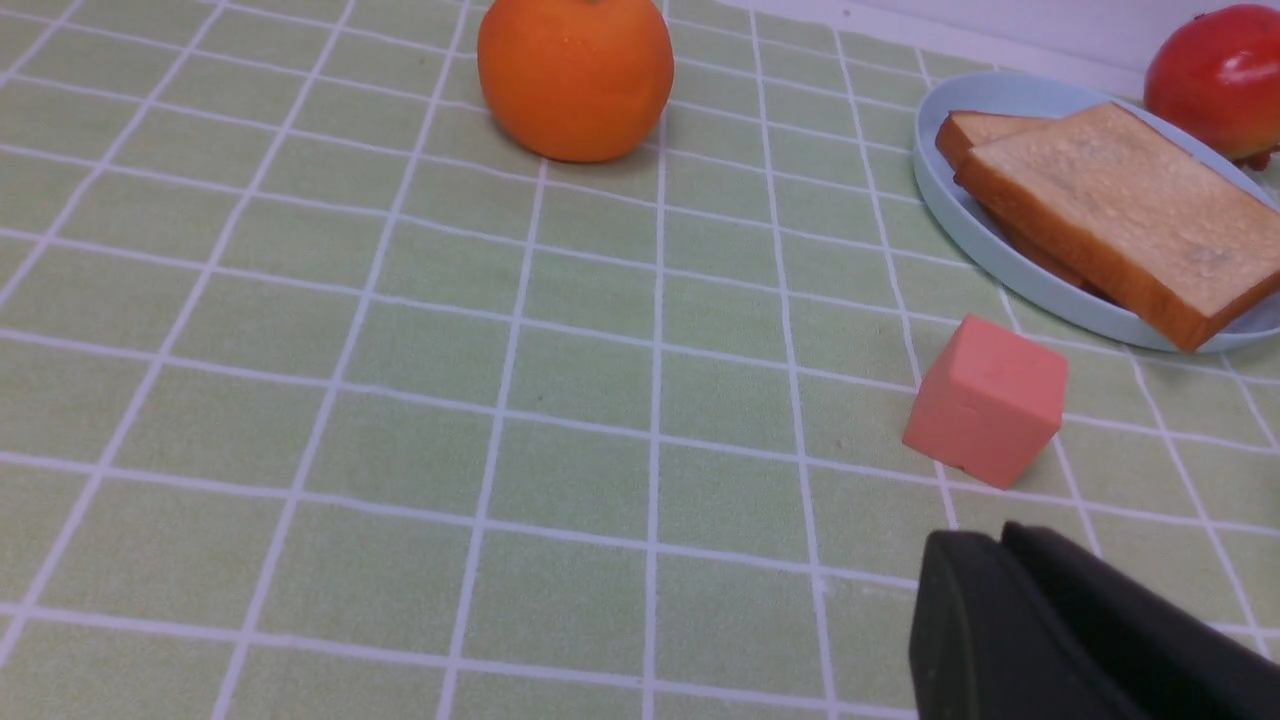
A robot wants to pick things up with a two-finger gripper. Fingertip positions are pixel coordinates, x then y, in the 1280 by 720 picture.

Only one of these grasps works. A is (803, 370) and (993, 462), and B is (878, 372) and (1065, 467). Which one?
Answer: B

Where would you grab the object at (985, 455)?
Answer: [[886, 380], [1053, 456]]

